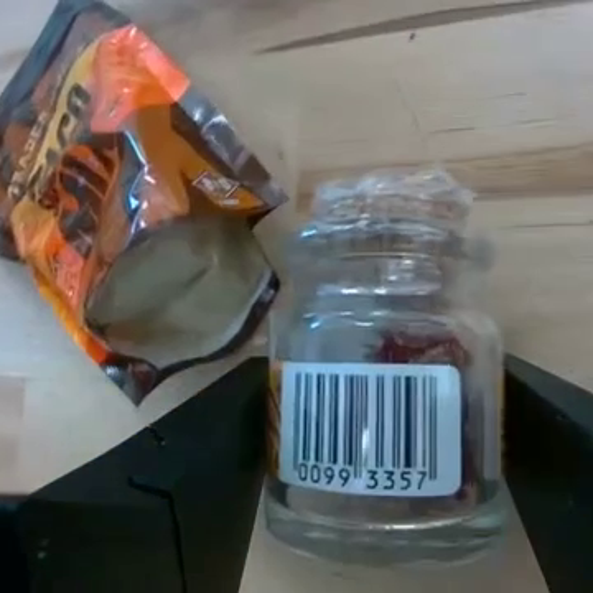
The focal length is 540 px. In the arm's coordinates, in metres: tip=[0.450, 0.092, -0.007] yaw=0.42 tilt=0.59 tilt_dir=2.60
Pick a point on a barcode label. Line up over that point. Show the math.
Barcode label: at (369, 414)
Where the gripper would land: (392, 382)
Error right in the picture: about 0.006 m (as if seen from straight overhead; perspective puts the point's pixel left of the landing spot)
Error up in the picture: about -0.003 m
Picture right, in the arm's axes = (cos(yaw), sin(yaw)) = (cos(0.42), sin(0.42)) = (0.913, 0.408)
Picture up, in the arm's axes = (-sin(yaw), cos(yaw)) = (-0.408, 0.913)
Move = error right * picture right + error up * picture up = 0.006 * (0.913, 0.408) + (-0.003) * (-0.408, 0.913) = (0.007, 0.000) m
New position = tip + move = (0.450, 0.092) + (0.007, 0.000) = (0.457, 0.092) m
Length of the move = sqrt(0.007^2 + 0.000^2) = 0.007 m
Lined up before moving (within 0.02 m)? 0.007 < 0.02, so yes
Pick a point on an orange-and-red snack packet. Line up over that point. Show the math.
Orange-and-red snack packet: at (147, 287)
Where the gripper would land: (392, 382)
Error right in the picture: about -0.041 m
Error up in the picture: about 0.018 m
Picture right, in the arm's axes = (cos(yaw), sin(yaw)) = (cos(0.42), sin(0.42)) = (0.913, 0.408)
Picture up, in the arm's axes = (-sin(yaw), cos(yaw)) = (-0.408, 0.913)
Move = error right * picture right + error up * picture up = -0.041 * (0.913, 0.408) + 0.018 * (-0.408, 0.913) = (-0.045, 0.000) m
New position = tip + move = (0.450, 0.092) + (-0.045, 0.000) = (0.405, 0.092) m
Length of the move = sqrt((-0.045)^2 + 0.000^2) = 0.045 m
Lined up before moving (within 0.02 m)? 0.045 >= 0.02, so no
